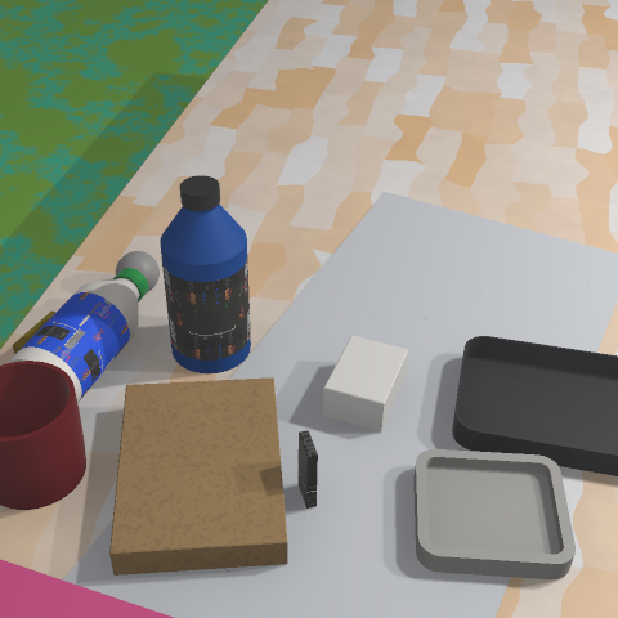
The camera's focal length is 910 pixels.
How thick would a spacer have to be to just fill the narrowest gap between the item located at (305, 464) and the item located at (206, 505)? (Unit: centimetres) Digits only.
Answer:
1.2
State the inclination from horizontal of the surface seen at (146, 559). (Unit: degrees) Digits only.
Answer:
90
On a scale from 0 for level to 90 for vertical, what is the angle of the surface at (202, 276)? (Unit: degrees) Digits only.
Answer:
90
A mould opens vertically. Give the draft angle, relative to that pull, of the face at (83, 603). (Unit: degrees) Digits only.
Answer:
90
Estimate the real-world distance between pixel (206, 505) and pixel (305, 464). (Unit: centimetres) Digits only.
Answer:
7.3
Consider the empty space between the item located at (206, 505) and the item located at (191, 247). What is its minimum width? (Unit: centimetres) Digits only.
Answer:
3.6
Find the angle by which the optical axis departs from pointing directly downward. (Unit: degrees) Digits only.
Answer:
51
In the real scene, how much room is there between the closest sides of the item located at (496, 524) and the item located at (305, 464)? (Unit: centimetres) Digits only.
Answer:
7.0
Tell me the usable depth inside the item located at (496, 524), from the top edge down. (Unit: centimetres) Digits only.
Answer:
1.0
